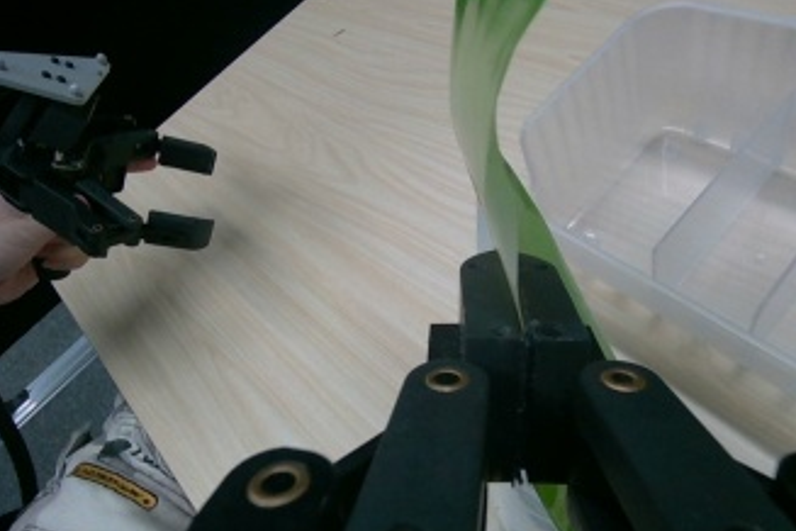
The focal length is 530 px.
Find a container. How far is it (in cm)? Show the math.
Pixel: (748, 144)
Endpoints: (747, 13), (747, 429)
Size in pixels = 429 - 13 = 416 px
Physical size ≈ 21.3 cm
Depth = focal length · physical size / size in pixels = 530 · 21.3 / 416 = 27.1 cm
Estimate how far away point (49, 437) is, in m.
1.268
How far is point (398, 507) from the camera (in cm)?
5.1
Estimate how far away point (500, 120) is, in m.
0.427
